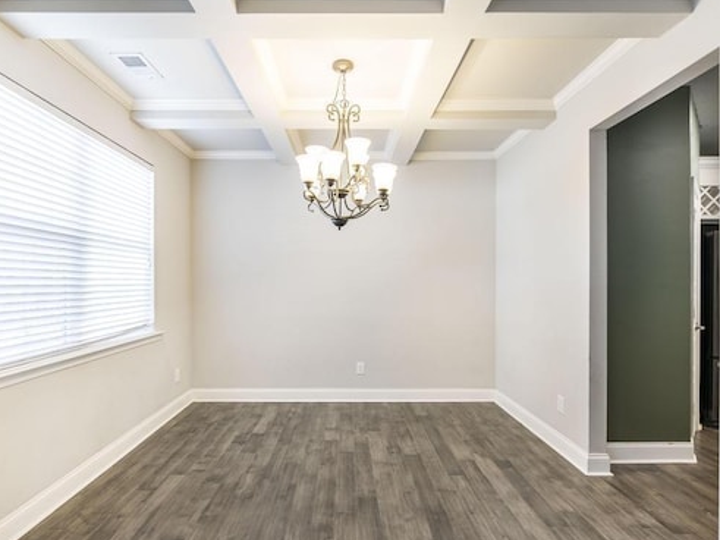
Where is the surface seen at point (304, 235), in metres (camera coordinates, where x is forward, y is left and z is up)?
(4.95, 0.62, 0.38)

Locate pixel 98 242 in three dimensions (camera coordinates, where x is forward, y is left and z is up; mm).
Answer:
(3152, 1867, 193)

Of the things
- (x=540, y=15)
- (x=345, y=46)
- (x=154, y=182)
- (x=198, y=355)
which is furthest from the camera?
(x=198, y=355)

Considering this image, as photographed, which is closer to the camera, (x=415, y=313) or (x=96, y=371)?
(x=96, y=371)

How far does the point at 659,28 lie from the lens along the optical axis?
2324 millimetres

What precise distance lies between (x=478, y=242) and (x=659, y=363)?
2.13m

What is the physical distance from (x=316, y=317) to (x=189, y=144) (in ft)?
7.37

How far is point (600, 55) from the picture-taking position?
285 cm

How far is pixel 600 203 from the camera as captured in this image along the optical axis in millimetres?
3117

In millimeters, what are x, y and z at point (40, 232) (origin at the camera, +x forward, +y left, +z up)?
(2501, 1820, 212)

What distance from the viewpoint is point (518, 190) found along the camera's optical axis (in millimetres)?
4422

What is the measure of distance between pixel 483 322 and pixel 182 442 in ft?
10.6

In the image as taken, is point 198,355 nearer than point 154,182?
No

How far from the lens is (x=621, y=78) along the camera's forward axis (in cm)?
276

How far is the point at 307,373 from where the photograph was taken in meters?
4.92

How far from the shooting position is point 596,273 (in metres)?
3.10

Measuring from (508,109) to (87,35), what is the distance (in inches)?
113

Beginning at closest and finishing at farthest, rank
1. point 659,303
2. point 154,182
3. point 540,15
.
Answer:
point 540,15 → point 659,303 → point 154,182

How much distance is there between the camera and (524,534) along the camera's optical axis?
2.36 metres

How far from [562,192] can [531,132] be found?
0.86m

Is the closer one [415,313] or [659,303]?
[659,303]

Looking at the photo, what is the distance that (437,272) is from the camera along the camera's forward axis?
4999mm

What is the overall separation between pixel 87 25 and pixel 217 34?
63cm
